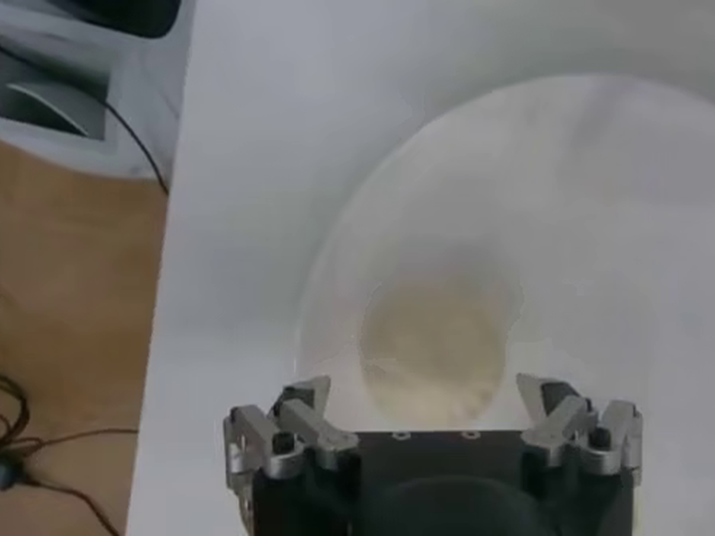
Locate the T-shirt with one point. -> I don't see any T-shirt in this image.
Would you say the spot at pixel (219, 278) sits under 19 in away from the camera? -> Yes
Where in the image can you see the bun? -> (433, 343)
